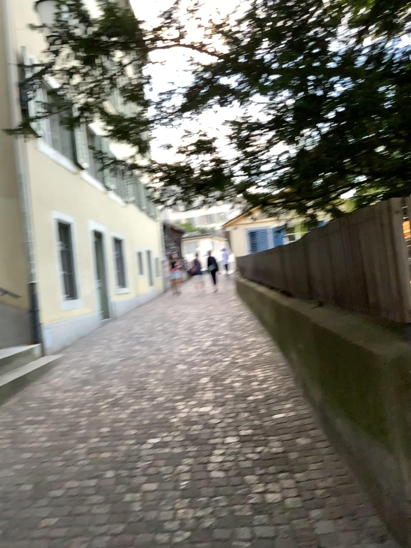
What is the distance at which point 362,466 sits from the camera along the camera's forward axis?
7.84 ft

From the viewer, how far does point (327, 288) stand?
3225mm

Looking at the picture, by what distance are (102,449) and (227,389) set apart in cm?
158

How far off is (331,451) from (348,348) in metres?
0.93

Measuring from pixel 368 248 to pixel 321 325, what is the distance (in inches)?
26.3

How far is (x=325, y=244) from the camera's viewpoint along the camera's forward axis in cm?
307

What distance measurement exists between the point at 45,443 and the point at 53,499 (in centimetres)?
92

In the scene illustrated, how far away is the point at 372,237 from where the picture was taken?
100 inches

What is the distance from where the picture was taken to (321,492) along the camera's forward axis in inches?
104

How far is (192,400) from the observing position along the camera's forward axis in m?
4.43

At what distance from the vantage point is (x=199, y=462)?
3150 mm

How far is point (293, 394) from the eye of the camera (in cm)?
423

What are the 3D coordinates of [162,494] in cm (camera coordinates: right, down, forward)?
(-25, 137, 278)

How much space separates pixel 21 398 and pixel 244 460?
2653 mm

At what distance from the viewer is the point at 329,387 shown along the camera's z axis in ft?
9.53

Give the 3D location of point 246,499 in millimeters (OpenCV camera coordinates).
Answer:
(241, 1335, 2654)

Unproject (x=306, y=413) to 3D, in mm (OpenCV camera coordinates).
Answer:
(826, 1180, 3730)
